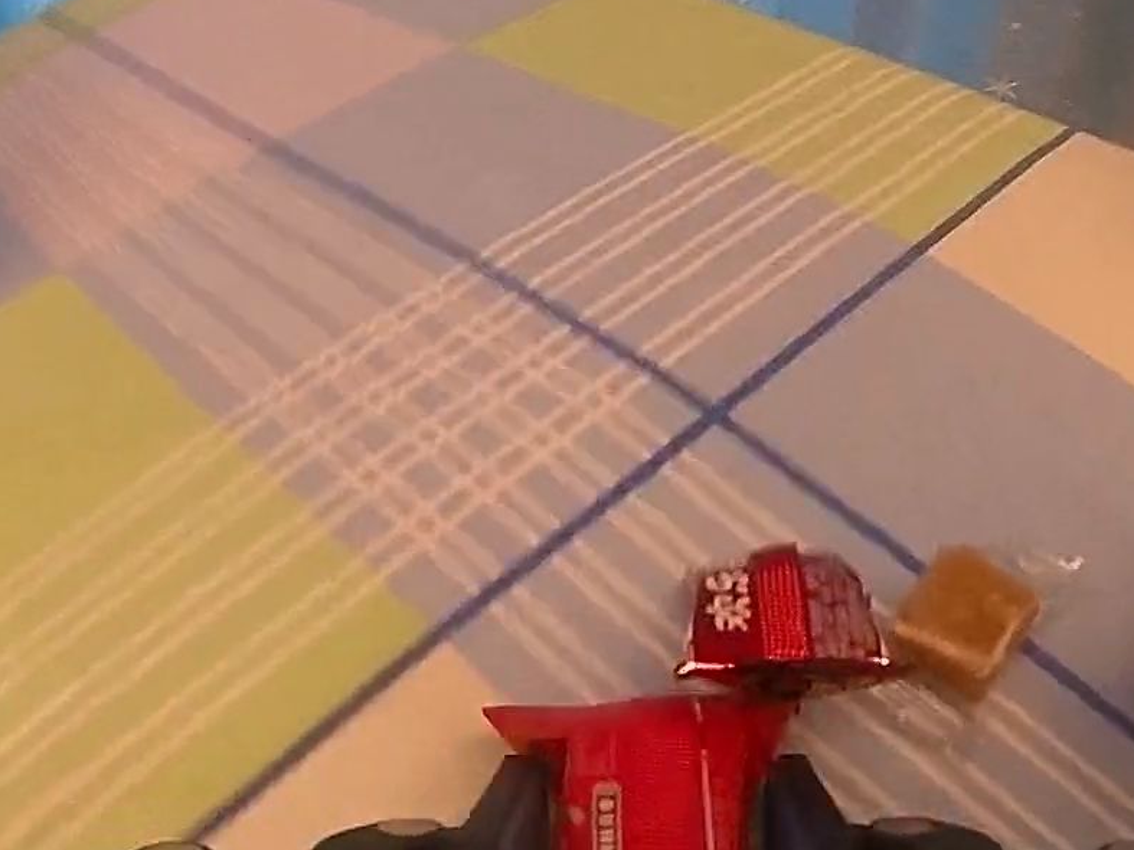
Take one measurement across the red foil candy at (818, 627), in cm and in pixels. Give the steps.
Physical size ≈ 3.2 cm
Edges: (693, 602), (888, 641)
Size in pixels = √((888 − 693)² + (641 − 602)²) = 199 px
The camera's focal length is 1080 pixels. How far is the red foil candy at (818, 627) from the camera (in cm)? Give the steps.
Depth = focal length × physical size / size in pixels = 1080 × 3.2 / 199 = 17.4 cm
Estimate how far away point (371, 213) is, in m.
0.268
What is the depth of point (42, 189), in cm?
29.1
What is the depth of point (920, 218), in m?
0.264
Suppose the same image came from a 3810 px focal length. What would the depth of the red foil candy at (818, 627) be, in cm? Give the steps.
Depth = focal length × physical size / size in pixels = 3810 × 3.2 / 199 = 61.3 cm
